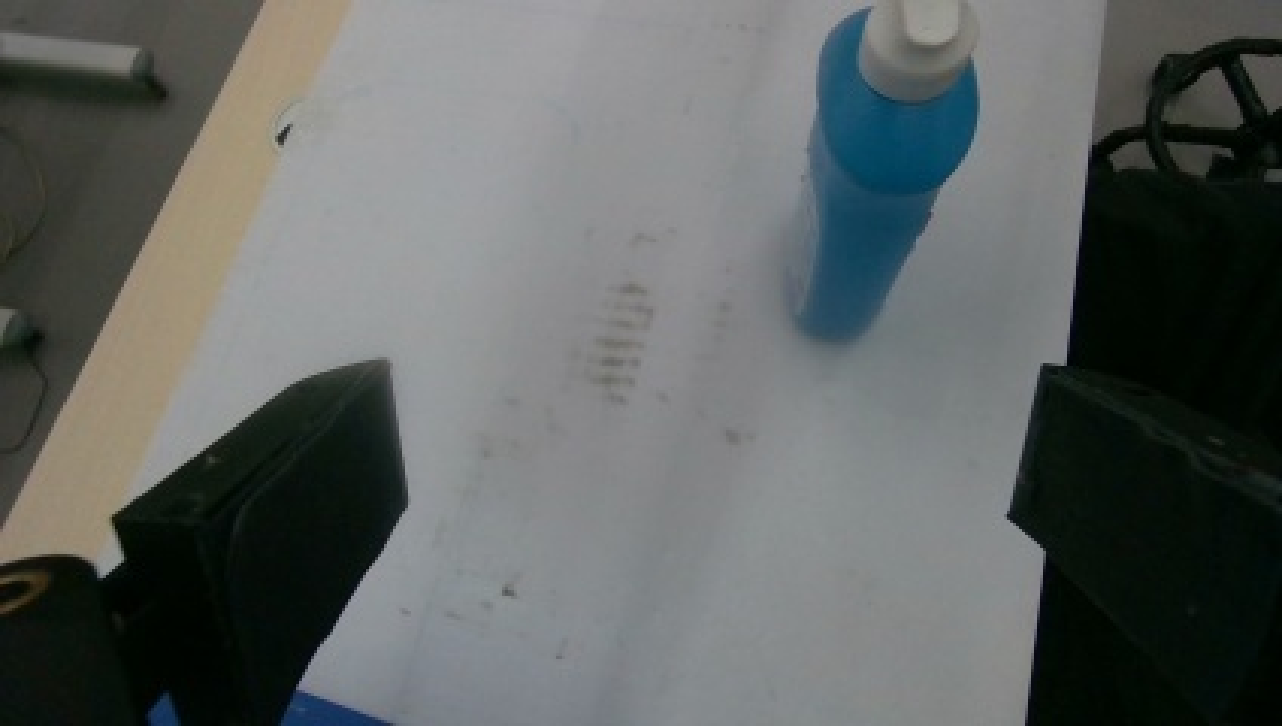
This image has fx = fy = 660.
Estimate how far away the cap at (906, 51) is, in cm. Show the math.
Real span ≈ 3.2 cm
Edges: (860, 51), (972, 51)
Apparent span = 972 - 860 = 112 px
Distance from the camera = focal length * real span / apparent span = 660 * 3.2 / 112 = 18.9 cm
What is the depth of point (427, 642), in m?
0.344
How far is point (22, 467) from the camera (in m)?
1.159
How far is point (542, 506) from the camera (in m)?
0.358
